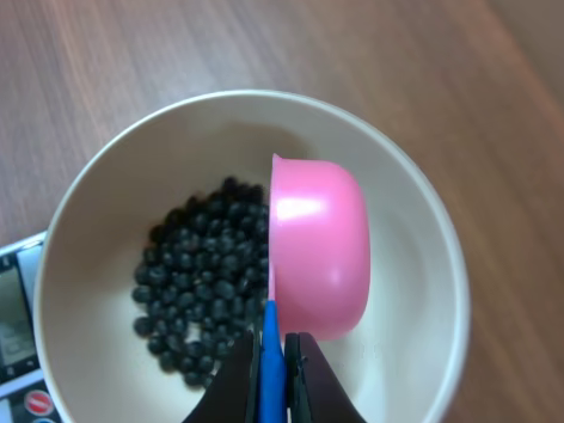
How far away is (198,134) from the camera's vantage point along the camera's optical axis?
0.187 meters

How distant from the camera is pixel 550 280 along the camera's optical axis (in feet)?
0.924

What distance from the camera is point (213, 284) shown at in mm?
197

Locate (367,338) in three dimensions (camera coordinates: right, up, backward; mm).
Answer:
(43, -64, -196)

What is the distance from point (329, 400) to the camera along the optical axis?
0.062 meters

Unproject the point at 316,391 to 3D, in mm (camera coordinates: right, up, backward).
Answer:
(6, -30, -65)

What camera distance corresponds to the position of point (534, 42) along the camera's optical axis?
34.4 centimetres

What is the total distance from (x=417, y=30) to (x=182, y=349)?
1.064ft

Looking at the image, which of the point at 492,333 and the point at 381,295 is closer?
the point at 381,295

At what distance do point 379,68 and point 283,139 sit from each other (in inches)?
6.92

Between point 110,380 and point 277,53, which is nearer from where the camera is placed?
point 110,380

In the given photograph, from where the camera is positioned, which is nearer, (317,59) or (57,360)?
(57,360)

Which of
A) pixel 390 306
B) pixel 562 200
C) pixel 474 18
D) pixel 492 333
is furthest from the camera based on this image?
pixel 474 18

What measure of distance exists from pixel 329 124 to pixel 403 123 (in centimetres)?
14.8

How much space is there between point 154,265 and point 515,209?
0.870 ft

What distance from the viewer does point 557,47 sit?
32.9cm

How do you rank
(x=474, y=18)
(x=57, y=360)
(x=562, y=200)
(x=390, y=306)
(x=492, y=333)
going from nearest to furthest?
1. (x=57, y=360)
2. (x=390, y=306)
3. (x=492, y=333)
4. (x=562, y=200)
5. (x=474, y=18)

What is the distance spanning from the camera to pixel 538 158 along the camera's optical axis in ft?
1.036

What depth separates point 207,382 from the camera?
0.608 ft

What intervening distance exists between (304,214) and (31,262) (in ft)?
0.581

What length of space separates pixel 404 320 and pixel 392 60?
0.236 m

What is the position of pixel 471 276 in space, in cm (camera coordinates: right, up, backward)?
(13.4, -4.6, -27.5)

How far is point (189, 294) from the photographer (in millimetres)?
194
